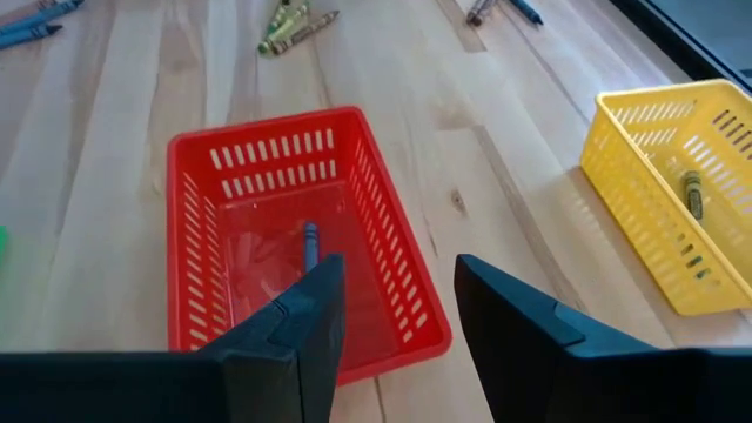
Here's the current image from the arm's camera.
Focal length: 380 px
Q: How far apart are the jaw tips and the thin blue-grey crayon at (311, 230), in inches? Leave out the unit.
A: 5.4
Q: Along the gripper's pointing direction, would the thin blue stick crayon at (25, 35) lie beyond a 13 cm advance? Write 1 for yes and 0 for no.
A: 1
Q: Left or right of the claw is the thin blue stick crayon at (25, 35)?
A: left
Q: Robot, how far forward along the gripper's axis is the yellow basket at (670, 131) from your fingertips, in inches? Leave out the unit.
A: 7.7
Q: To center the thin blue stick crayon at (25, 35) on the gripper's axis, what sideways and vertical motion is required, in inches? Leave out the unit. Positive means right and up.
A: -12.7, 3.2
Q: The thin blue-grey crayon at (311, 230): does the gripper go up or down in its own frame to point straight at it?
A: down
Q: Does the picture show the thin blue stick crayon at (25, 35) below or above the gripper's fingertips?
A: above
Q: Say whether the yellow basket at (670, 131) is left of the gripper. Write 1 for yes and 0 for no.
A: 0
